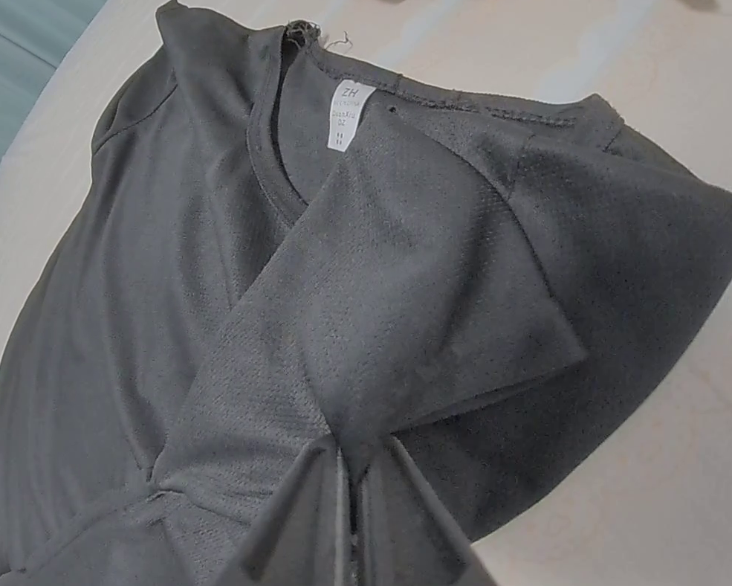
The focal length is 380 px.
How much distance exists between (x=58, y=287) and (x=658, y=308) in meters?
0.37

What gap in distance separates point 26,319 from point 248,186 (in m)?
0.31

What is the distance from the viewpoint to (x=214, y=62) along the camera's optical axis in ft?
0.64

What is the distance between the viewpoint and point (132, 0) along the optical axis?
0.52 m

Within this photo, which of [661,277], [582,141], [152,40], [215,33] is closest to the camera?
[661,277]

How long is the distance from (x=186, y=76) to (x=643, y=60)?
22.7 centimetres

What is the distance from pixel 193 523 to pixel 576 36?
238 mm

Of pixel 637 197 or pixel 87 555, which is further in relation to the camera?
pixel 87 555

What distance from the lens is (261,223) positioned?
0.15 metres

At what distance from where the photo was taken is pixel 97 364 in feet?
0.67

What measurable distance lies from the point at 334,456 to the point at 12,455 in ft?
1.22

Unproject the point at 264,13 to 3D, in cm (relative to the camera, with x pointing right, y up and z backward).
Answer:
(-7.3, 20.2, -22.9)

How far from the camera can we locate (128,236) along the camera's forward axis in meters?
0.22

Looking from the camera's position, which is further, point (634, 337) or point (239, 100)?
point (239, 100)

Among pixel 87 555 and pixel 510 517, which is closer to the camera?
pixel 510 517

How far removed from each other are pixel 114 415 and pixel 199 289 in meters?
0.09

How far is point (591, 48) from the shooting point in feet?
0.37

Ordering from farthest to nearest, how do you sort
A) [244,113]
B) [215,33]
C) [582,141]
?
1. [215,33]
2. [244,113]
3. [582,141]

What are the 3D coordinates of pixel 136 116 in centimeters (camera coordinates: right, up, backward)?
(-18.0, 13.4, -25.1)

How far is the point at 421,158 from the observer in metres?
0.12

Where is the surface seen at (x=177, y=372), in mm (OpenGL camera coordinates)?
(-85, -38, -164)

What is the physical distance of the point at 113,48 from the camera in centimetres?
44.7

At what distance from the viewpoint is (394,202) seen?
0.12 m
